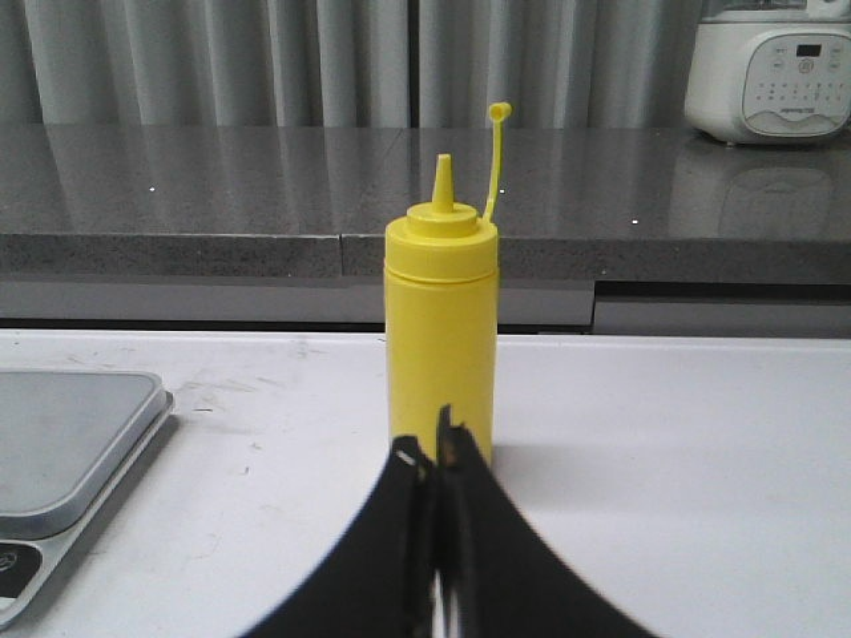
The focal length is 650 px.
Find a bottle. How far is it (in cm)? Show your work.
Pixel: (442, 320)
Edge pixels: (385, 277), (499, 283)
Span in the image = sqrt((499 - 385)^2 + (283 - 277)^2) = 114 px
True span: about 6.0 cm
Depth = focal length * true span / span in the image = 650 * 6.0 / 114 = 34.2 cm
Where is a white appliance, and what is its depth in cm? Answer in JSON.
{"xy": [774, 73], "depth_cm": 86.0}
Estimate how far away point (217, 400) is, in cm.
49.7
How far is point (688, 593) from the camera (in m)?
0.33
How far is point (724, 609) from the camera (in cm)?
31.9
